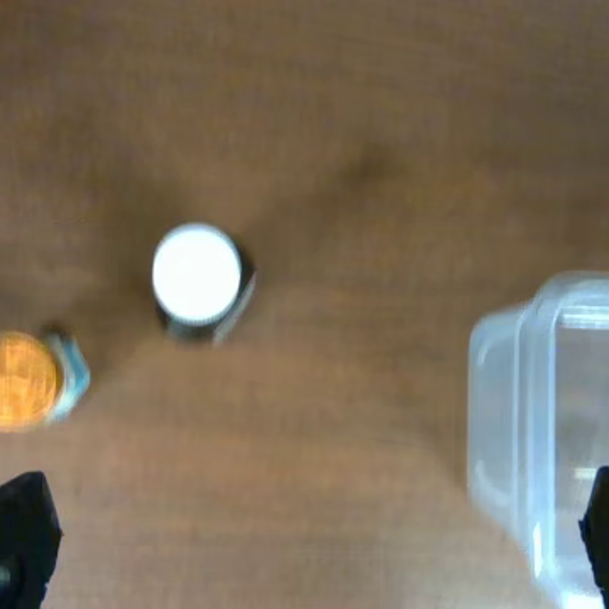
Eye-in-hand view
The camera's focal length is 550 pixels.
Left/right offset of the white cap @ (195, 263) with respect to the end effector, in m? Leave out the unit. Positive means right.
-0.045
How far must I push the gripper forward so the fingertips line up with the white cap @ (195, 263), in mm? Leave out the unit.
108
